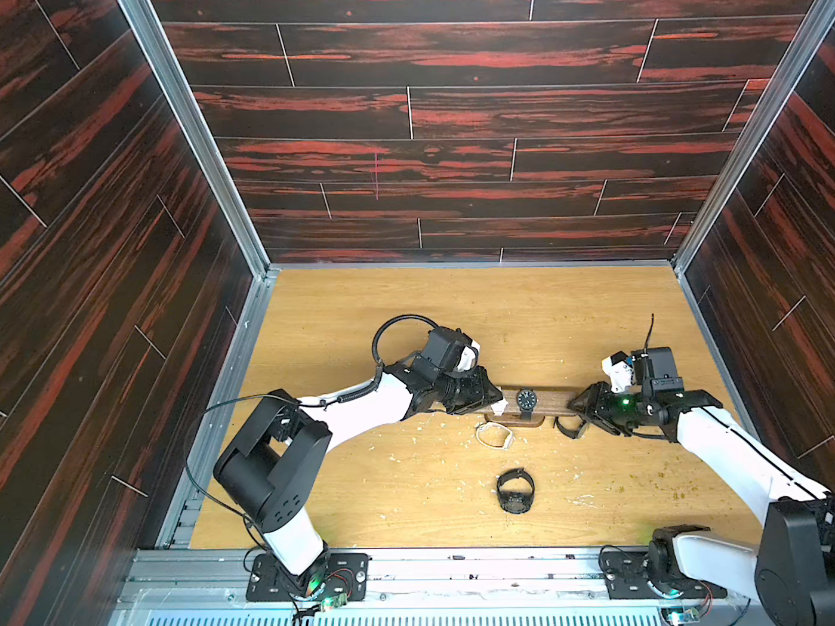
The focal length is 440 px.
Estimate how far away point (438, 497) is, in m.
0.841
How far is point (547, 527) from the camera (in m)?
0.808
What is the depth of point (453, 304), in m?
1.144
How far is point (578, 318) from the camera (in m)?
1.111
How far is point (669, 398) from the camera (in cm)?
63.3
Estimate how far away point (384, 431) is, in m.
0.925
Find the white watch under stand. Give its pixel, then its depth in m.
(509, 441), 0.880 m
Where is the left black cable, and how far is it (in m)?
(391, 317), 0.865 m
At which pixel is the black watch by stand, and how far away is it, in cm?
(557, 422), 92.4 cm
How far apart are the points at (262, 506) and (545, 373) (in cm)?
71.2
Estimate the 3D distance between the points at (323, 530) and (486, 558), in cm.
30.3
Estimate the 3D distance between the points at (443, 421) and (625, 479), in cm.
38.0
